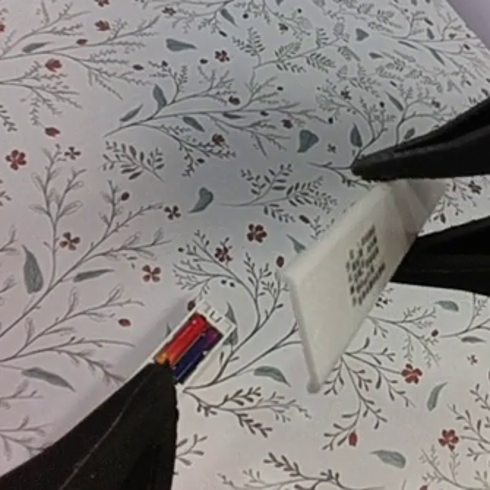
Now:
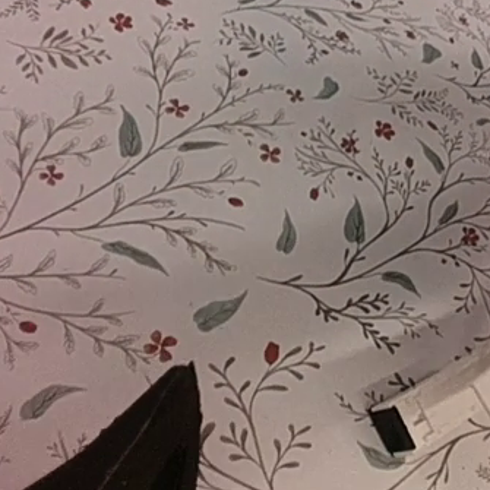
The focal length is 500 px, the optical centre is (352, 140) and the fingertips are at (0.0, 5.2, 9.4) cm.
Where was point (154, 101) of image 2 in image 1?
[50, 237]
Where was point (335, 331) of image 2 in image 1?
[215, 423]
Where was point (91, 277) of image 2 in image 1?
[17, 399]
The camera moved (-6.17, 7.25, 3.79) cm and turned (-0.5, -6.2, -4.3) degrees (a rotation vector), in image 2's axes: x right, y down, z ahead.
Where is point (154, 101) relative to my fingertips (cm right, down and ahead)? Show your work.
In image 1: (50, 237)
Lens distortion: too large to triangulate
Depth by eye ≈ 28.0 cm
Right of the camera ≈ -11.8 cm
Down from the camera ≈ -2.3 cm
Offset = (right, down, depth) - fingertips = (-11.8, -2.3, 28.0) - (0.0, 5.2, 9.4) = (-11.8, -7.5, 18.6) cm
Would closing now pinch that exact spot? no
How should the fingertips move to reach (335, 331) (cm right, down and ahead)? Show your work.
In image 1: (215, 423)
Lens distortion: too large to triangulate
Depth by eye ≈ 24.8 cm
Right of the camera ≈ -0.9 cm
Down from the camera ≈ 9.9 cm
Offset = (right, down, depth) - fingertips = (-0.9, 9.9, 24.8) - (0.0, 5.2, 9.4) = (-0.9, 4.7, 15.4) cm
Would closing now pinch that exact spot? no
